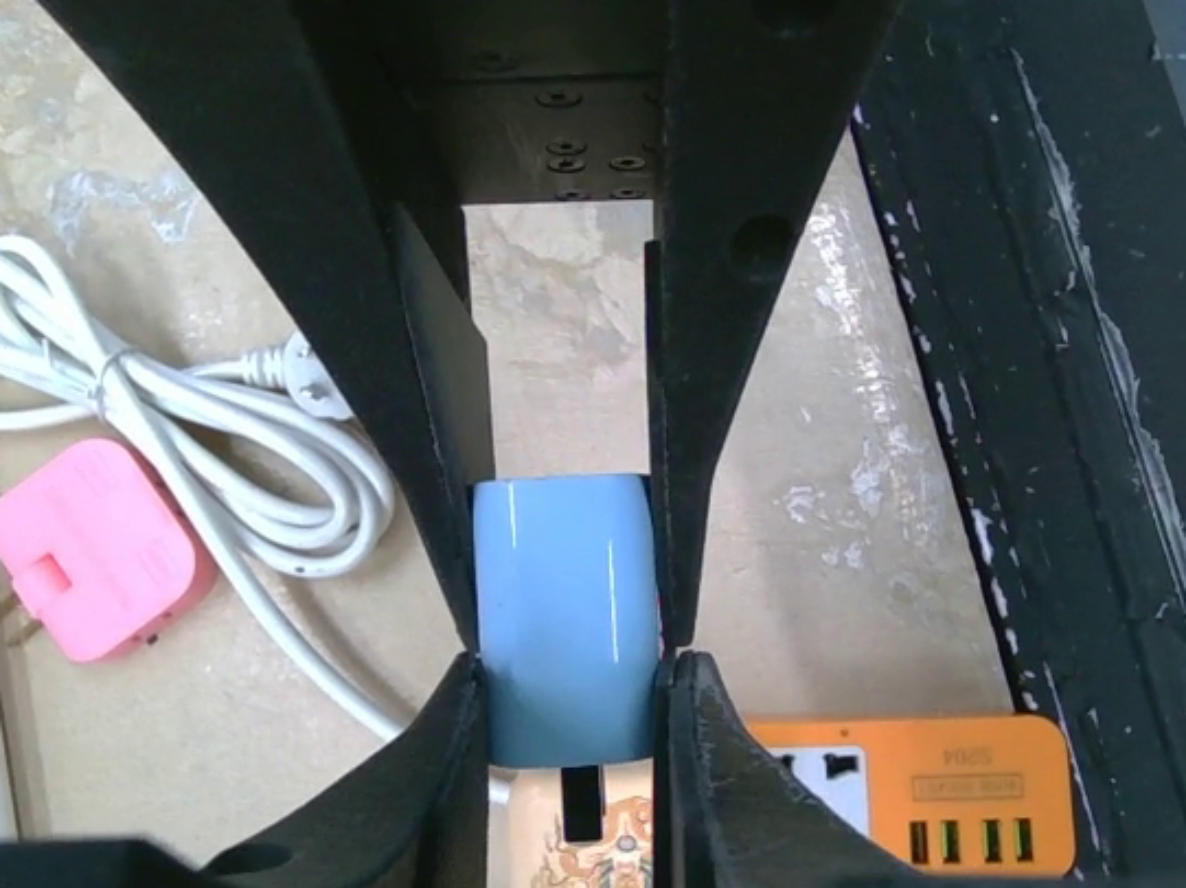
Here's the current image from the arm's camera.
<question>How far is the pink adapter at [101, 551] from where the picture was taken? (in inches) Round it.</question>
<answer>12 inches</answer>
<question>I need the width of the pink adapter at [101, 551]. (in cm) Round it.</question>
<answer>6 centimeters</answer>
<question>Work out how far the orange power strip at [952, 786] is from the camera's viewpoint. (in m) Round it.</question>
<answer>0.28 meters</answer>
